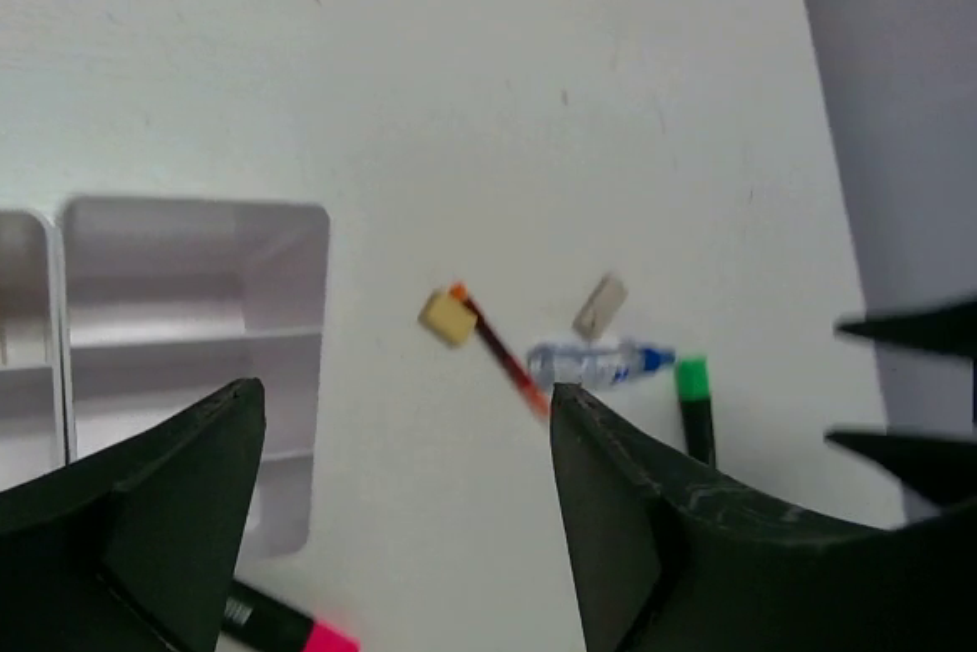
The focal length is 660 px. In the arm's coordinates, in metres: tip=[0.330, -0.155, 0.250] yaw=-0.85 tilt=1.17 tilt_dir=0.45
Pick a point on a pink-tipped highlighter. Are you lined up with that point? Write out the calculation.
Pink-tipped highlighter: pixel (285, 636)
Where the gripper would land if lowered vertically: (181, 431)
Error right in the picture ≈ 0.058 m
Error up in the picture ≈ -0.105 m
Picture right, in the arm's axes = (cos(yaw), sin(yaw)) = (cos(-0.85), sin(-0.85)) = (0.660, -0.751)
Picture up, in the arm's axes = (-sin(yaw), cos(yaw)) = (0.751, 0.660)
Move = error right · picture right + error up · picture up = 0.058 · (0.660, -0.751) + (-0.105) · (0.751, 0.660) = (-0.041, -0.113) m
Target = tip + move = (0.330, -0.155) + (-0.041, -0.113) = (0.289, -0.268) m
Distance to move = √((-0.041)² + (-0.113)²) = 0.120 m
Lined up (within 0.02 m)? 0.120 ≥ 0.02, so no
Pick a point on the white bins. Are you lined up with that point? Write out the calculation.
White bins: pixel (190, 332)
Where the gripper would land if lowered vertically: (181, 431)
Error right in the picture ≈ 0.000 m
Error up in the picture ≈ 0.052 m
Picture right, in the arm's axes = (cos(yaw), sin(yaw)) = (cos(-0.85), sin(-0.85)) = (0.660, -0.751)
Picture up, in the arm's axes = (-sin(yaw), cos(yaw)) = (0.751, 0.660)
Move = error right · picture right + error up · picture up = 0.000 · (0.660, -0.751) + 0.052 · (0.751, 0.660) = (0.039, 0.034) m
Target = tip + move = (0.330, -0.155) + (0.039, 0.034) = (0.369, -0.121) m
Distance to move = √(0.039² + 0.034²) = 0.052 m
Lined up (within 0.02 m)? 0.052 ≥ 0.02, so no
